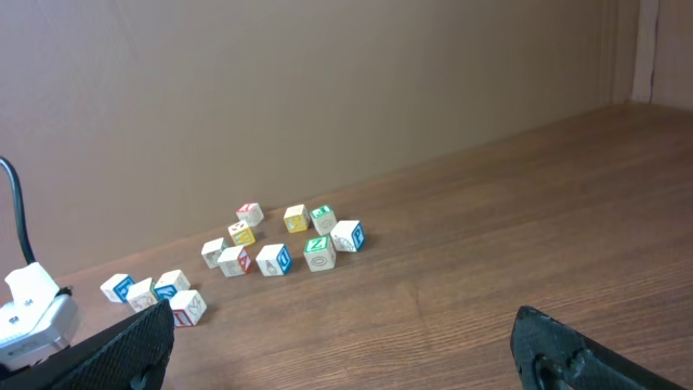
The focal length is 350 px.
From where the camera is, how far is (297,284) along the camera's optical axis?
42.5 cm

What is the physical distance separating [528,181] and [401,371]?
1.075 ft

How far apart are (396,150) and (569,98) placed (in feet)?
1.035

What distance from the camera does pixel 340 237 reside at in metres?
0.442

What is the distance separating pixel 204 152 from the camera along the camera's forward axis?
0.595 meters

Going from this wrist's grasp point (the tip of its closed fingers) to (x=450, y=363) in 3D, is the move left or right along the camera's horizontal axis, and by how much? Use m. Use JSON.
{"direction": "right", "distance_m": 0.086}

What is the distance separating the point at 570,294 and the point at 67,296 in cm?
41.6

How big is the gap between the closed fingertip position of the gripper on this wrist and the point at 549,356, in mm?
49

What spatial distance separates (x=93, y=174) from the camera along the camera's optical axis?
1.945 feet

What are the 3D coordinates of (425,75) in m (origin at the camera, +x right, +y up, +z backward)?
(0.135, 0.195, -0.575)

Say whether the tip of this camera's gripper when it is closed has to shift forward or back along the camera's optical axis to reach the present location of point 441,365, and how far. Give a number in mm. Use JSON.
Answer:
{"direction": "forward", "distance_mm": 182}

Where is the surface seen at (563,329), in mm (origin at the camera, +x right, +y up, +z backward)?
(48, -30, -76)

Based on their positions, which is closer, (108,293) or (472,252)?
(472,252)

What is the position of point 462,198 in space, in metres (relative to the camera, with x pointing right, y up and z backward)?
(0.167, -0.006, -0.487)

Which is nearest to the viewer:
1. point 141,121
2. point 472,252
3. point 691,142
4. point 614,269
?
point 614,269

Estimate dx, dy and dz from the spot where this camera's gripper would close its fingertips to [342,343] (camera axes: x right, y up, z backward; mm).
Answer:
(0, -103, -229)

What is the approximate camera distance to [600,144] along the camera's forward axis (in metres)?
0.512

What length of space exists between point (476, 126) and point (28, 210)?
801 mm

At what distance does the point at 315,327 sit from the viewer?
35.2cm

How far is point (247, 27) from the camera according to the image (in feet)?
1.716

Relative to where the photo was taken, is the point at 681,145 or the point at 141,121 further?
the point at 141,121

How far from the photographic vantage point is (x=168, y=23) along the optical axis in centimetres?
51.1

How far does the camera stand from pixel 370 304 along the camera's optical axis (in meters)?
0.359

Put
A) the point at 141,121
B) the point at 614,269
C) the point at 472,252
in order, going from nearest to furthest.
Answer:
1. the point at 614,269
2. the point at 472,252
3. the point at 141,121

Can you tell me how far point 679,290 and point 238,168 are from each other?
1.880 feet

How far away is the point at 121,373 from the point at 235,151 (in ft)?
1.815

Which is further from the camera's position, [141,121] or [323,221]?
[141,121]
